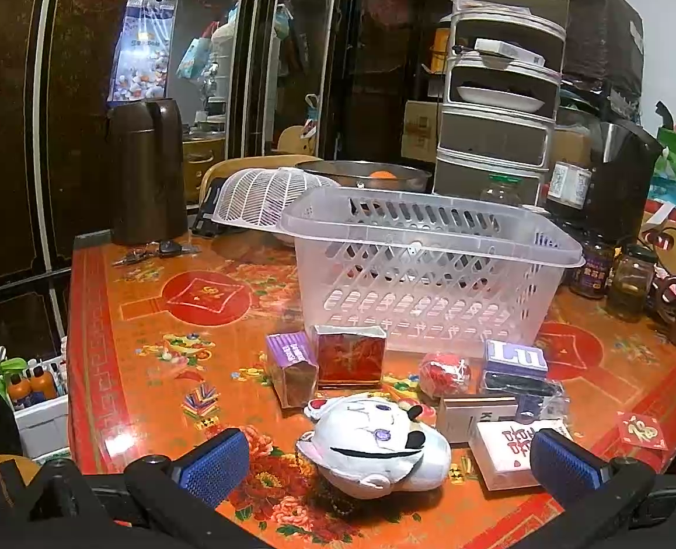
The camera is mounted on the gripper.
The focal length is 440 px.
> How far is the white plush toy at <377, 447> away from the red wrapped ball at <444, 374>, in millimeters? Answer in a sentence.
The red wrapped ball at <444, 374> lies at a distance from the white plush toy at <377, 447> of about 131mm.
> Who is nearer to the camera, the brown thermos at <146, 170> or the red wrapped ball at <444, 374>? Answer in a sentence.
The nearer to the camera, of the brown thermos at <146, 170> and the red wrapped ball at <444, 374>, is the red wrapped ball.
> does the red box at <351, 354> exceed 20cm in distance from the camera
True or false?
true
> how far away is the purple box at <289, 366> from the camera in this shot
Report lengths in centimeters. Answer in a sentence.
Relative to the camera, the purple box at <289, 366> sits at a depth of 31.8cm.
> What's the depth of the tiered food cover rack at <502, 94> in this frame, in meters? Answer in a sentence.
From the lens, the tiered food cover rack at <502, 94> is about 0.737m away.
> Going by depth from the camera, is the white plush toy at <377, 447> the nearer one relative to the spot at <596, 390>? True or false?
true
